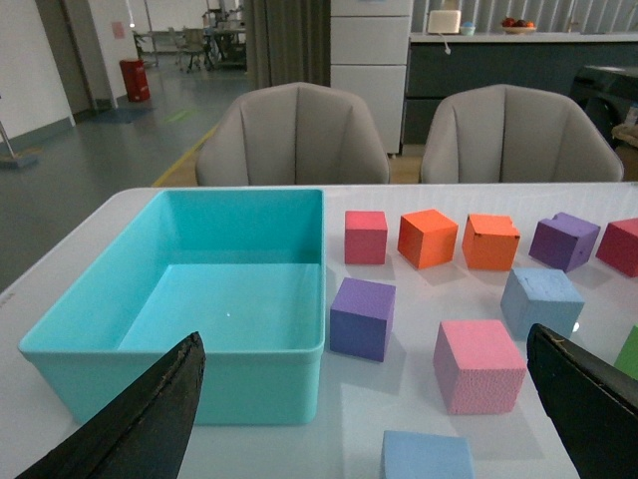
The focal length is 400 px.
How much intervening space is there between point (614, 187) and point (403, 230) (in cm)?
57.4

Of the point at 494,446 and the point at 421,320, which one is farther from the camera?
the point at 421,320

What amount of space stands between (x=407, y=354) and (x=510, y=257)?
0.231 metres

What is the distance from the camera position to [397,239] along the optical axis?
2.107 ft

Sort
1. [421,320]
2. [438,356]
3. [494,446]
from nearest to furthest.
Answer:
[494,446]
[438,356]
[421,320]

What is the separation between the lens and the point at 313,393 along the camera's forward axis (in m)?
0.332

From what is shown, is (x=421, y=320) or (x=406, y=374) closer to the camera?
(x=406, y=374)

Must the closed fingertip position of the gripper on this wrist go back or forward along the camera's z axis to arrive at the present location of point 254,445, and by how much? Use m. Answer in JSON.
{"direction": "forward", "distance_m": 0.240}

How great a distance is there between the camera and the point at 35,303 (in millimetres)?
516

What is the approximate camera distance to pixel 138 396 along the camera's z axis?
0.076 meters

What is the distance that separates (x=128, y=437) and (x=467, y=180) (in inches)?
38.99

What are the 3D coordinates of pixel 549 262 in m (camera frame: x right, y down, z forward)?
(0.333, 0.025, 0.569)

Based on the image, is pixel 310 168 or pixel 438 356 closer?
pixel 438 356

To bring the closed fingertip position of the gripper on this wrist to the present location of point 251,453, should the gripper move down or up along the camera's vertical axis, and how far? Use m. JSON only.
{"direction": "down", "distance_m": 0.155}

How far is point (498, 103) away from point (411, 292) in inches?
26.68

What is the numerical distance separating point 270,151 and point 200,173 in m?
0.185

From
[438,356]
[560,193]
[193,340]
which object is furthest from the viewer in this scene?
[560,193]

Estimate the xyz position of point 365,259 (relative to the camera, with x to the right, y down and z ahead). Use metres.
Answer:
(0.067, 0.021, 0.573)

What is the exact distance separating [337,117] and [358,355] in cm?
68.3

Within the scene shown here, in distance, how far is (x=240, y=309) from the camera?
49.9 centimetres

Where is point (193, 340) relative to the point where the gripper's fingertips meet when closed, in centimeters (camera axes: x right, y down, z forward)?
(-3.9, 0.1, -0.7)

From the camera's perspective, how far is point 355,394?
0.386 m

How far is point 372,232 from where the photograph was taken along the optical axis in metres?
0.548

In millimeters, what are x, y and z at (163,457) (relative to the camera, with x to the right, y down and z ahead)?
(-31, 43, 79)

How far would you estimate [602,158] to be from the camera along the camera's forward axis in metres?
0.893

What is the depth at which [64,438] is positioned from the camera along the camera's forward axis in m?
0.349

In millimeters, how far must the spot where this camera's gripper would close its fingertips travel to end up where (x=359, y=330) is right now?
307
